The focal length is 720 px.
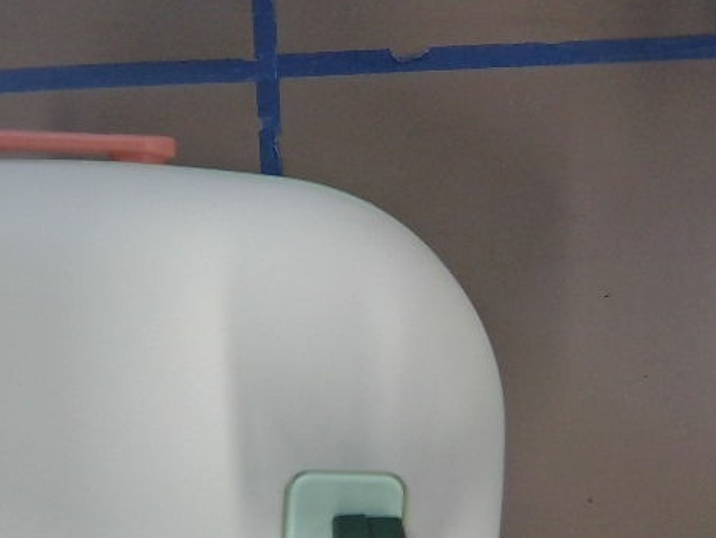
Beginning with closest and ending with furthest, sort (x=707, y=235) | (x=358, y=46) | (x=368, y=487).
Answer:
(x=368, y=487)
(x=358, y=46)
(x=707, y=235)

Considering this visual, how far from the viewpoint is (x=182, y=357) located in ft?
0.502

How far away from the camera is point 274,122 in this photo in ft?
1.045

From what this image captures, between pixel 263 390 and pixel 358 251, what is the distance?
0.037 m

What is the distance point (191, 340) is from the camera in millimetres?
153

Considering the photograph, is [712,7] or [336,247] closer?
[336,247]

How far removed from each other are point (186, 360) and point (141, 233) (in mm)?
30

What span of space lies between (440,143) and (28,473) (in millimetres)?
226

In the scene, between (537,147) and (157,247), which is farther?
(537,147)

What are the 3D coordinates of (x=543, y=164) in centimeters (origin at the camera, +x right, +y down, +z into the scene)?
(8.2, -4.6, 33.0)

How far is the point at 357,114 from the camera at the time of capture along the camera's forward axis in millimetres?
321

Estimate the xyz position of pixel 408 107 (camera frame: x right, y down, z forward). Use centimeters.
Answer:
(2.2, -7.1, 32.2)

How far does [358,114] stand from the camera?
0.321 meters

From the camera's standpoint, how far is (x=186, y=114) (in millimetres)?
315

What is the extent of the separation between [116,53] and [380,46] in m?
0.114

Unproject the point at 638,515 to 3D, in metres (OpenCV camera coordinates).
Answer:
(0.137, 0.120, 0.356)

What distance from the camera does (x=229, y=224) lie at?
6.27 inches

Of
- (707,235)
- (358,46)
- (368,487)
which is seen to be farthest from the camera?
(707,235)

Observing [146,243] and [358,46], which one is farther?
[358,46]

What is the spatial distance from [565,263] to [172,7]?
207 mm

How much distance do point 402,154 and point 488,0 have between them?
0.243 ft

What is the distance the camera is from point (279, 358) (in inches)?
6.02

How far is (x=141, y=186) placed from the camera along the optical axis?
0.165 m
